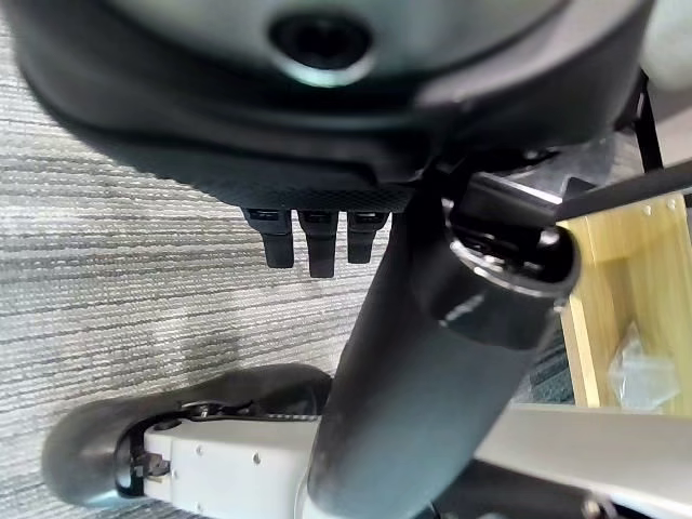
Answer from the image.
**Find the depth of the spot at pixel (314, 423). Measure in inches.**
7.2 in.

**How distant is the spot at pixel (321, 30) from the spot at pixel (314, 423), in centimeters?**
18.4 cm.

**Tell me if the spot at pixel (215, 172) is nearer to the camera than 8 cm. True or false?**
True.

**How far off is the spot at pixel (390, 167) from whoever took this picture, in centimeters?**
6.2 cm.

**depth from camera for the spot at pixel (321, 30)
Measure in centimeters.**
4.3 cm.

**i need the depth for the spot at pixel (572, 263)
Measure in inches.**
2.5 in.

